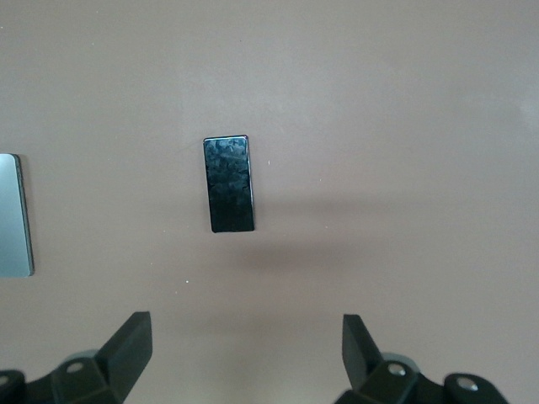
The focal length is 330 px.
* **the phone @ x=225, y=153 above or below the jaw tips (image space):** above
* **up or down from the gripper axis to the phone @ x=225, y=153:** up
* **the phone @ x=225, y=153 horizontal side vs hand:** left
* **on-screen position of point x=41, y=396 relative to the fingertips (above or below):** below
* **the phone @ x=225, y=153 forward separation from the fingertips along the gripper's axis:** 0.376 meters
